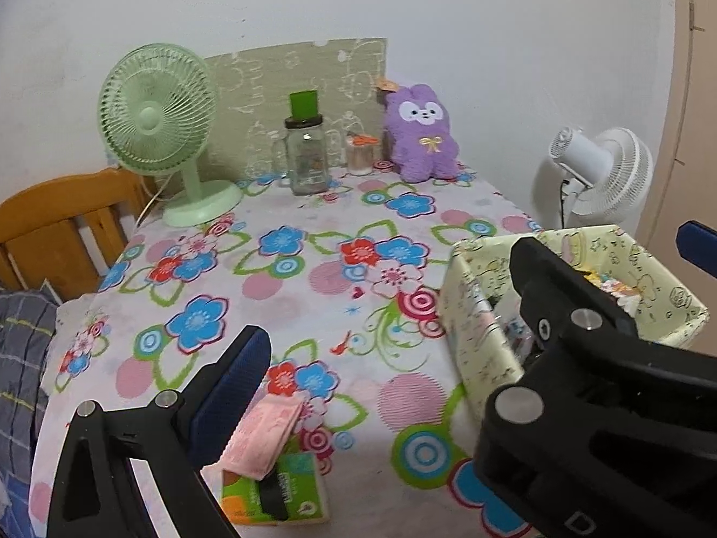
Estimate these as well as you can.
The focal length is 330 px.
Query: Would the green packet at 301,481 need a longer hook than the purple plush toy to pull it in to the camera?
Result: No
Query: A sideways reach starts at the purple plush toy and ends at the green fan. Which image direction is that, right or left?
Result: Left
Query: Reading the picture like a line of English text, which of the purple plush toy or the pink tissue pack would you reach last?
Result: The purple plush toy
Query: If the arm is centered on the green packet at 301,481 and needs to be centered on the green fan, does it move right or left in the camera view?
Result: Left
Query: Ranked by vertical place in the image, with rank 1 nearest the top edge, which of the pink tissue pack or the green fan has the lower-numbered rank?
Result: The green fan
